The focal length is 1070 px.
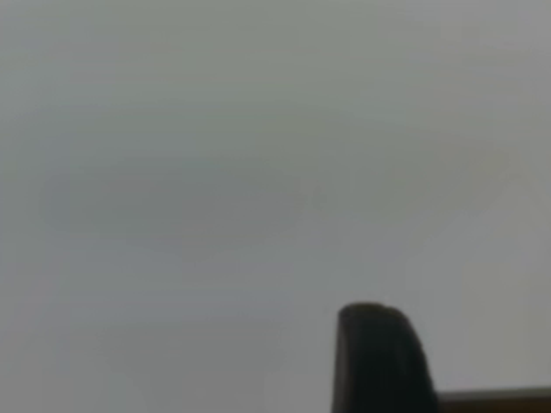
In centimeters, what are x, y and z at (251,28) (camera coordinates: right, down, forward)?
(-1.2, -8.9, 53.0)

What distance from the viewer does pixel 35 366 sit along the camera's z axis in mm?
466

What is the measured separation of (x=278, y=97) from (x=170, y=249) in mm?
93

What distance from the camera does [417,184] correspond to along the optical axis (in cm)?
50.6

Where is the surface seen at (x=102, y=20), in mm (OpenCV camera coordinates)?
(-86, -93, 527)

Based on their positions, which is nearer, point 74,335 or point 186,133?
point 74,335

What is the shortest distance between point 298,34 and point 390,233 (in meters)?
0.11

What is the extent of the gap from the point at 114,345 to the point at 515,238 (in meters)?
0.19

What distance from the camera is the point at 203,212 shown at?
1.623 ft

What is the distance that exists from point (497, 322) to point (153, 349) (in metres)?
0.15

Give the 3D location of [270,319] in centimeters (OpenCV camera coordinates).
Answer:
(-0.2, 5.0, 47.9)

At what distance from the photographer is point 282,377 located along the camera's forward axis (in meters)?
0.47

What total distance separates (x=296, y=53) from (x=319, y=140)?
48mm

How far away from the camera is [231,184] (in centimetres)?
50.0

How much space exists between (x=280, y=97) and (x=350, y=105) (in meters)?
0.03

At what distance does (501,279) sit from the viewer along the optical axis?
49.2cm

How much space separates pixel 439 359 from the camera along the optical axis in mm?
478

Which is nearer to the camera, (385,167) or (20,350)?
(20,350)

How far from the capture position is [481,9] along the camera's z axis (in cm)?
54.1

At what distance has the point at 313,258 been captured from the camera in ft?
1.61
